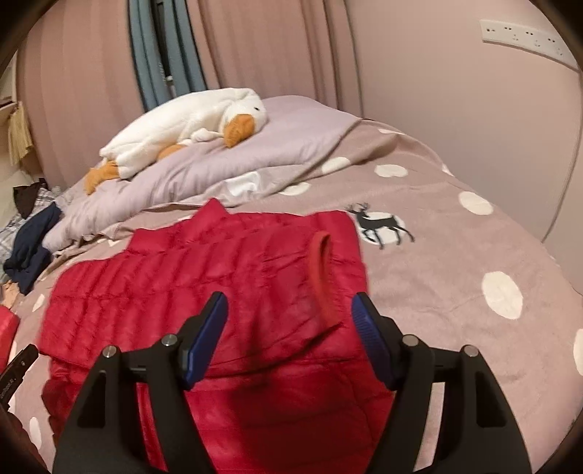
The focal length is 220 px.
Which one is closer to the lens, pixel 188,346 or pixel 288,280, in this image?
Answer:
pixel 188,346
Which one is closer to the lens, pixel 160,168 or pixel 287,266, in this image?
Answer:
pixel 287,266
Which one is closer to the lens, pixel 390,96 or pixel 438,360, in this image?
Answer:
pixel 438,360
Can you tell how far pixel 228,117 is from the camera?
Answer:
approximately 57.8 cm
